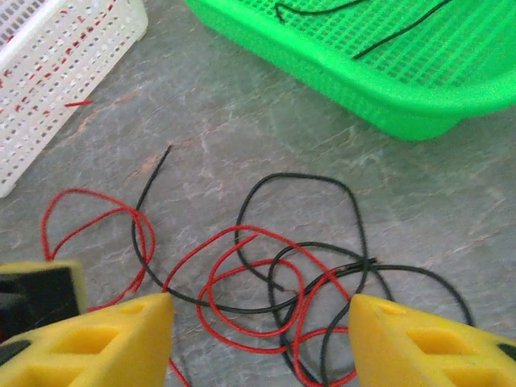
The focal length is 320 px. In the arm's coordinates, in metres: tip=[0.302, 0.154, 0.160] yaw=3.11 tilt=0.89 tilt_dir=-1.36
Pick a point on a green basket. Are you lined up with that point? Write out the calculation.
Green basket: pixel (445, 72)
Where the gripper would land if lowered straight down: (321, 318)
Offset right in the image ~ 0.118 m
Offset up in the image ~ 0.188 m
Image right, in the arm's axes = (cos(yaw), sin(yaw)) = (cos(3.11), sin(3.11)) = (-1.000, 0.032)
Image up, in the arm's axes = (-sin(yaw), cos(yaw)) = (-0.032, -1.000)
Move = offset right * image right + offset up * image up = 0.118 * (-1.000, 0.032) + 0.188 * (-0.032, -1.000) = (-0.124, -0.184) m
Target = tip + move = (0.302, 0.154) + (-0.124, -0.184) = (0.178, -0.030) m
Distance to move = sqrt((-0.124)**2 + (-0.184)**2) = 0.222 m
Lined up (within 0.02 m)? 0.222 >= 0.02, so no
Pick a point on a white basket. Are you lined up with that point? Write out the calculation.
White basket: pixel (60, 44)
Where the gripper would land if lowered straight down: (321, 318)
Offset right in the image ~ -0.214 m
Offset up in the image ~ 0.239 m
Image right, in the arm's axes = (cos(yaw), sin(yaw)) = (cos(3.11), sin(3.11)) = (-1.000, 0.032)
Image up, in the arm's axes = (-sin(yaw), cos(yaw)) = (-0.032, -1.000)
Move = offset right * image right + offset up * image up = -0.214 * (-1.000, 0.032) + 0.239 * (-0.032, -1.000) = (0.206, -0.246) m
Target = tip + move = (0.302, 0.154) + (0.206, -0.246) = (0.508, -0.092) m
Distance to move = sqrt(0.206**2 + (-0.246)**2) = 0.321 m
Lined up (within 0.02 m)? 0.321 >= 0.02, so no
